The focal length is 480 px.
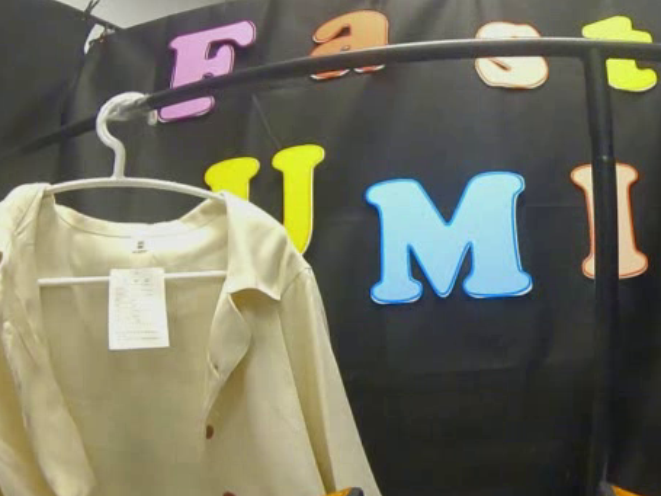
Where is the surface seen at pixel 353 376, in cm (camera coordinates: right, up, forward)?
(4.4, -32.8, 103.3)

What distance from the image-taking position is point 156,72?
52.34 inches

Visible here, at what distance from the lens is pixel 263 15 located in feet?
4.131

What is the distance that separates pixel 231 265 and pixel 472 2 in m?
1.154

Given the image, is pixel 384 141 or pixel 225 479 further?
pixel 384 141

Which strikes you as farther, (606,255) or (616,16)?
(616,16)

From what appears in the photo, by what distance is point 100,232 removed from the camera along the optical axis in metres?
0.444

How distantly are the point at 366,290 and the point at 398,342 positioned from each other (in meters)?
0.153

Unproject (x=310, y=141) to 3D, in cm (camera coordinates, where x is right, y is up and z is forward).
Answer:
(-6.2, 29.3, 113.1)

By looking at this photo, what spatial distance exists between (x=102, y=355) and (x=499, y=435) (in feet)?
3.108

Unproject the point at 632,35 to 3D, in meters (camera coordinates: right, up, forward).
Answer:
(0.792, 0.744, 1.015)

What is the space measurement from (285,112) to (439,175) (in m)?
0.438

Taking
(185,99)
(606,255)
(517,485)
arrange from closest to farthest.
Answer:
(606,255) < (185,99) < (517,485)

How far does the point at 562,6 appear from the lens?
108.0 centimetres

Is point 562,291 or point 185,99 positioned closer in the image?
point 185,99

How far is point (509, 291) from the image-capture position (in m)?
1.013

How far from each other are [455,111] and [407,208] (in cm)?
30.5

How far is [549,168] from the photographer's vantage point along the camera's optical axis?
103.1cm

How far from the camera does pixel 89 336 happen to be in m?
0.409

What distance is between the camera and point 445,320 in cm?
102.6

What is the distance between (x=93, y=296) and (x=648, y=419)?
123.9 centimetres

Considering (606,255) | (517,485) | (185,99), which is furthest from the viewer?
(517,485)

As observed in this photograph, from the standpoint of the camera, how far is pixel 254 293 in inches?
17.46
